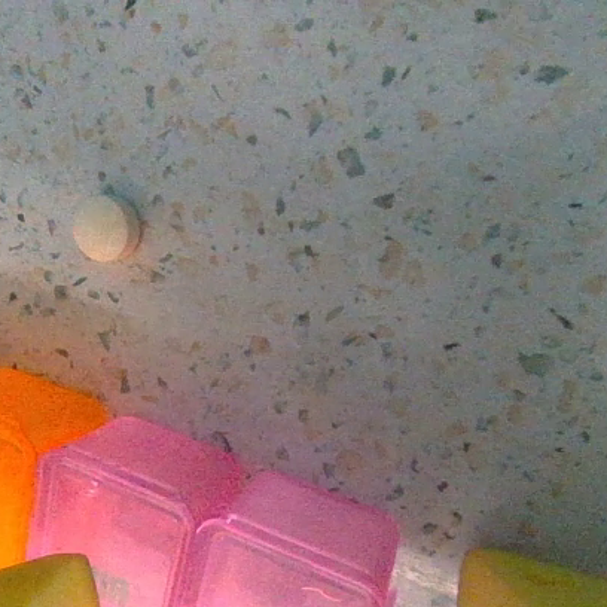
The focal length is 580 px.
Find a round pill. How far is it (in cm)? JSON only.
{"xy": [107, 228], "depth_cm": 9.9}
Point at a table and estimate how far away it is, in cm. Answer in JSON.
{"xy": [457, 223], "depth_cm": 8.4}
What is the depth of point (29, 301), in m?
0.113
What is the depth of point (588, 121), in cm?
7.6
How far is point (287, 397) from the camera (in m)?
0.099
